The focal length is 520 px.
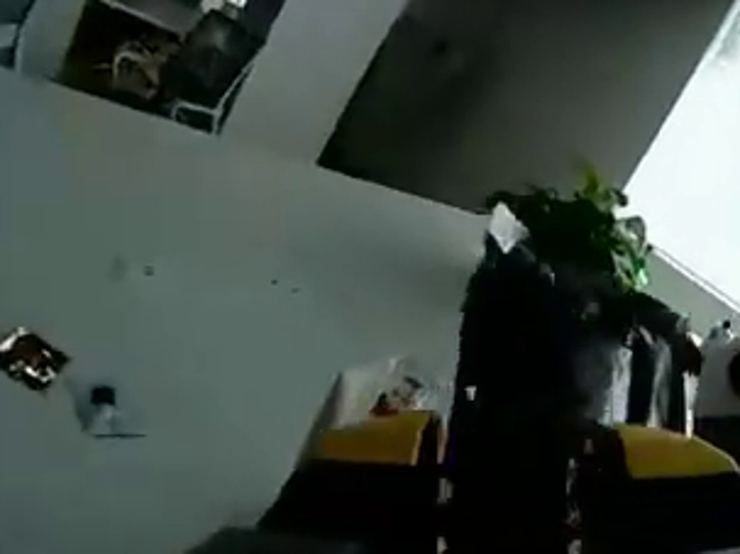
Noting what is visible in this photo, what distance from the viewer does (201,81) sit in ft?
6.91

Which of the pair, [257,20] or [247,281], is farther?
[257,20]

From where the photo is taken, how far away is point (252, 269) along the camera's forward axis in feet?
2.49

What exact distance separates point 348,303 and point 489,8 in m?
3.14

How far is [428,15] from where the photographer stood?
3.60 meters

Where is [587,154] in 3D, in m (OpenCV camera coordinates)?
(1.183, -0.666, 2.588)

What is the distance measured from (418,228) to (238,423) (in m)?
0.90

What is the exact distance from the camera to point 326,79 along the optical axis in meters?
3.01

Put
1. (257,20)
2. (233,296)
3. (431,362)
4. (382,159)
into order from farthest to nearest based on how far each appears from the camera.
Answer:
(382,159), (257,20), (431,362), (233,296)

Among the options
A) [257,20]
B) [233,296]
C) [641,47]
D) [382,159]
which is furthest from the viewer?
[382,159]

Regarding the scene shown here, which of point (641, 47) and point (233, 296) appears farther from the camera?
point (641, 47)

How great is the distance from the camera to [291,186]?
1.13m

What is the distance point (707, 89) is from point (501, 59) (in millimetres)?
1380

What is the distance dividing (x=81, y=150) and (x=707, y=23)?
2860mm

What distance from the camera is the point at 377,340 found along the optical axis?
75.1 centimetres

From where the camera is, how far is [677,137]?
2.23 m

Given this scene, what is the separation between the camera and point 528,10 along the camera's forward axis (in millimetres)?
2941

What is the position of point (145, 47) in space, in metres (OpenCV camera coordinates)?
(-1.137, -0.988, 2.114)

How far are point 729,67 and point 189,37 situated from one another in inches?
107.84

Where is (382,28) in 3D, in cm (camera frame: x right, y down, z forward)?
(1.3, -152.5, 295.1)

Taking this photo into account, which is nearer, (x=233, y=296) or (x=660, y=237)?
(x=233, y=296)

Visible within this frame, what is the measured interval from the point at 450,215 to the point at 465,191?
169.9 centimetres

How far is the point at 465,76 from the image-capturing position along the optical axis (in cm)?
326.1
